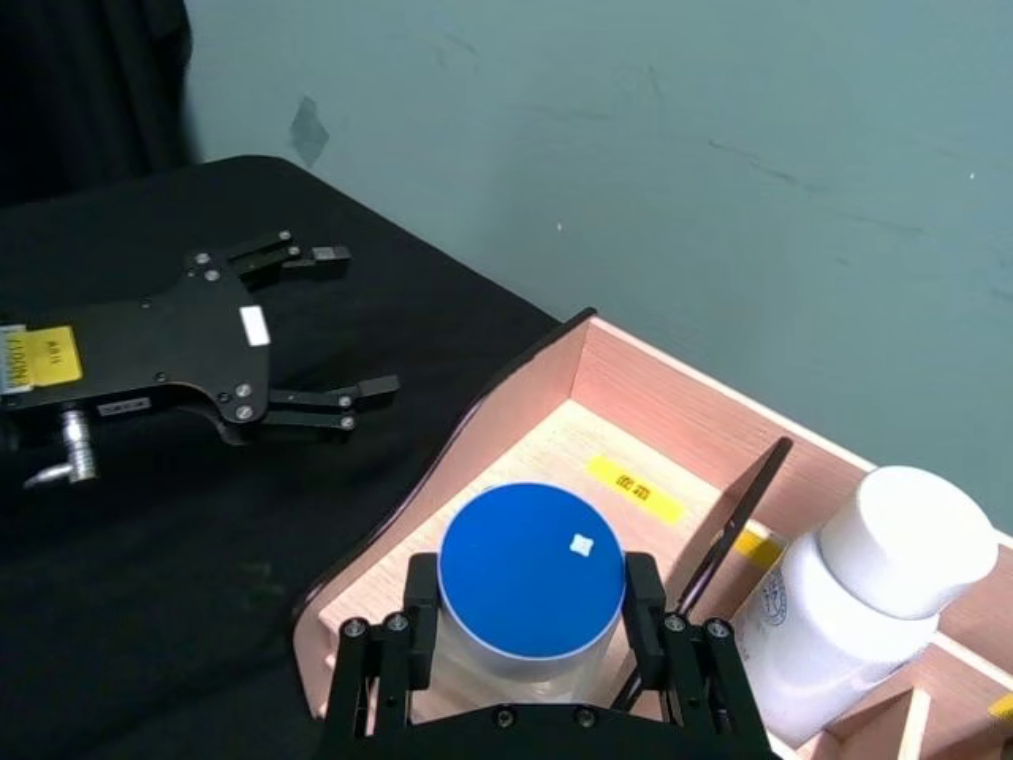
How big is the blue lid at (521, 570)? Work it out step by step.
Physical span ≈ 4.7 cm
Endpoints: (439, 570), (622, 570)
Span in the image = 622 - 439 = 183 px
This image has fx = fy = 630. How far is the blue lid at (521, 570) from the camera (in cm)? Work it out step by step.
Distance from the camera = focal length × physical span / span in the image = 630 × 4.7 / 183 = 16.2 cm
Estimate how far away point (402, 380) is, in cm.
46.3
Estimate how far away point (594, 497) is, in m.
0.29
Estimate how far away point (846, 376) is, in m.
0.41
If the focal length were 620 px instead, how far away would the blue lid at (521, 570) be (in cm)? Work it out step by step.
Distance from the camera = focal length × physical span / span in the image = 620 × 4.7 / 183 = 15.9 cm
